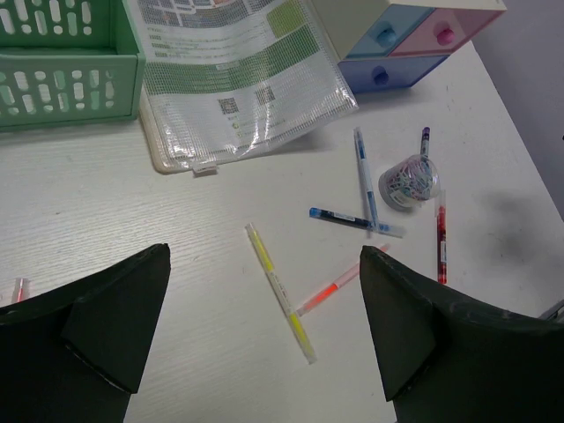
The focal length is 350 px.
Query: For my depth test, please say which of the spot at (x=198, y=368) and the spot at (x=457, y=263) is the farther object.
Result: the spot at (x=457, y=263)
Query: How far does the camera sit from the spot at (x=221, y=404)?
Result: approximately 301 mm
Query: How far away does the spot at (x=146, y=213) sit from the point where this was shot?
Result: approximately 324 mm
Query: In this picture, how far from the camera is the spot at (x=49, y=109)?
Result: approximately 289 mm
